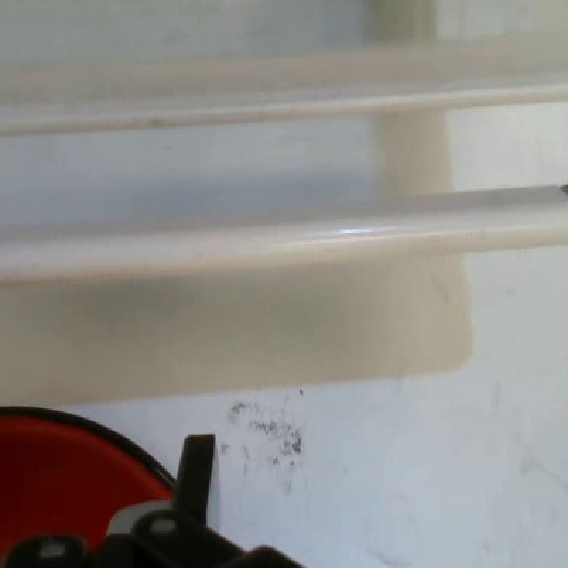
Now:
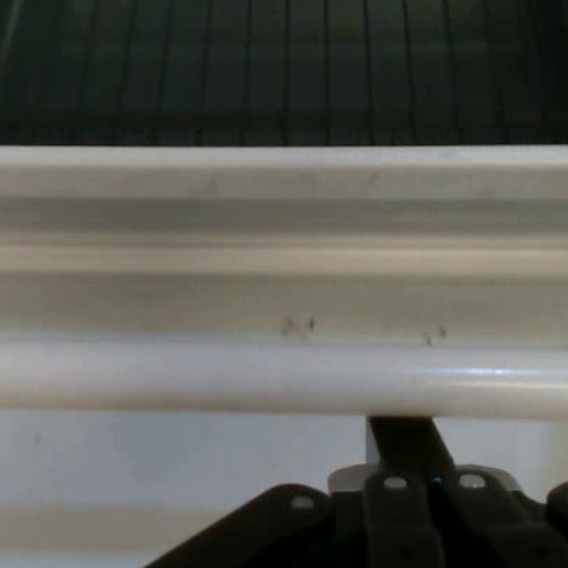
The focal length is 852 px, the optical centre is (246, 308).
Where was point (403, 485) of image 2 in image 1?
on the gripper
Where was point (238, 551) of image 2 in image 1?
on the gripper
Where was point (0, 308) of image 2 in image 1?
out of view
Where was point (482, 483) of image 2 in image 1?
on the gripper
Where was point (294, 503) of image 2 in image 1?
on the gripper
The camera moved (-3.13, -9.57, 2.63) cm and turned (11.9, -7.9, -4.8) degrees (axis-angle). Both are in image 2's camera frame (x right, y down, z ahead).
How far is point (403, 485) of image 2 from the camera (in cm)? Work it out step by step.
Same point in image 1: it moves with the camera, so can't triangulate
Depth ≈ 13.3 cm
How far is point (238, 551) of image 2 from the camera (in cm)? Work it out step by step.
Same point in image 1: it moves with the camera, so can't triangulate
Depth ≈ 11.7 cm
